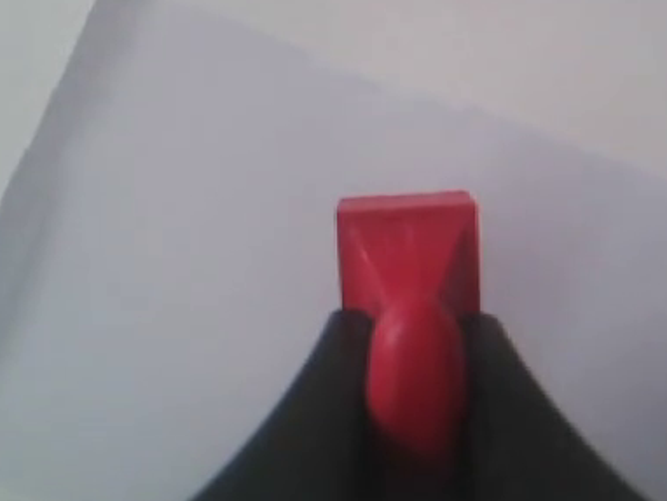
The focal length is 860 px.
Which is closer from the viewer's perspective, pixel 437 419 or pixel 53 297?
pixel 437 419

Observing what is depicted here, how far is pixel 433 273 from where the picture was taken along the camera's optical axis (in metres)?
0.113

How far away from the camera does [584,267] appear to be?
183mm

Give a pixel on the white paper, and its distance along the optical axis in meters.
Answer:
(189, 281), 0.190 meters

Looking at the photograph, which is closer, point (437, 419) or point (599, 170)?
point (437, 419)

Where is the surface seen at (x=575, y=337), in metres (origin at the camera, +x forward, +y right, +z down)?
(0.184, 0.052, 0.019)

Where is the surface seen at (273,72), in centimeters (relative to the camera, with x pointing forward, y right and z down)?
(18.6, -1.3, -3.9)

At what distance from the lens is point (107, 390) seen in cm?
19.2

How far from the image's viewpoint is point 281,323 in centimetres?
18.9

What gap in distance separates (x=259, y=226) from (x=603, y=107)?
3.11 inches

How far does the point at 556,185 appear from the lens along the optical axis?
0.599 ft

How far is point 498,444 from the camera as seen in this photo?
8.7 centimetres

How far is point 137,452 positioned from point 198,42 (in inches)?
3.49

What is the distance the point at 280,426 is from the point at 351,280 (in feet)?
0.098

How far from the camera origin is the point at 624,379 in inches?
7.23

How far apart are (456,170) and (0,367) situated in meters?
0.105

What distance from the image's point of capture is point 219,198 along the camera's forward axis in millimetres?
188

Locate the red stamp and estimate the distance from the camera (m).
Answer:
(409, 266), 0.114 m
